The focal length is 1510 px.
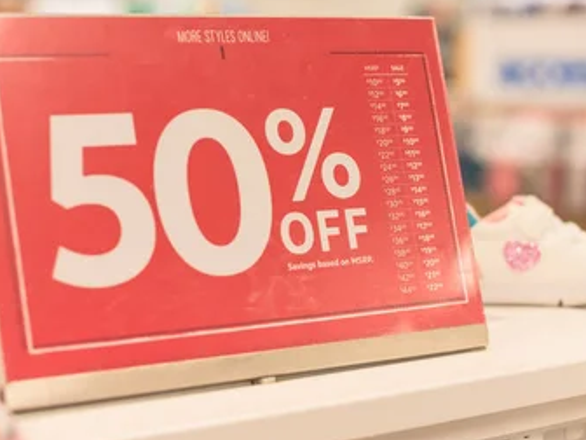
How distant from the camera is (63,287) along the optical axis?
1.44 m

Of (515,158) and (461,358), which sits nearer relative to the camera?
(461,358)

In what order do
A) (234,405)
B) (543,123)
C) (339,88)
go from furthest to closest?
(543,123) → (339,88) → (234,405)

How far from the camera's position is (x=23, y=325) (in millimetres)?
1421

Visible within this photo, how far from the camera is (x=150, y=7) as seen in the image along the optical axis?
1526 cm

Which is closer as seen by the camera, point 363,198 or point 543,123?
point 363,198

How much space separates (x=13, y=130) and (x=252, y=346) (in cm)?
33

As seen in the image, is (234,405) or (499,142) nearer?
(234,405)

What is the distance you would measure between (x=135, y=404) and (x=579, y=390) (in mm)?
504

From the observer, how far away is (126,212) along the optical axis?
1498 mm

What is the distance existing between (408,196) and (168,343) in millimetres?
361

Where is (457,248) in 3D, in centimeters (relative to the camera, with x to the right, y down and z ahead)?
(19, 3, 172)

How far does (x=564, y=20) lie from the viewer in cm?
656

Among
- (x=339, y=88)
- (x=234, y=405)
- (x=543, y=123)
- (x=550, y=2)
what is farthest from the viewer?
(x=550, y=2)

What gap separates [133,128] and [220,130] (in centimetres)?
10

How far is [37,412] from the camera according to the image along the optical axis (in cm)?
142

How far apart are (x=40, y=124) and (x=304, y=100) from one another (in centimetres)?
32

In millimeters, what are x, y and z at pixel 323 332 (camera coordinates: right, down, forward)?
(32, 119, 1592)

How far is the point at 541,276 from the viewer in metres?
1.93

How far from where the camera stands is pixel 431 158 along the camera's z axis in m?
1.73

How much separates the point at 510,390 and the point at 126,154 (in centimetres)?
47

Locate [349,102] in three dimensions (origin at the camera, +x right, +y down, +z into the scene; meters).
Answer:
(0.06, -0.13, 1.70)

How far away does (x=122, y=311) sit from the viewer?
147 cm
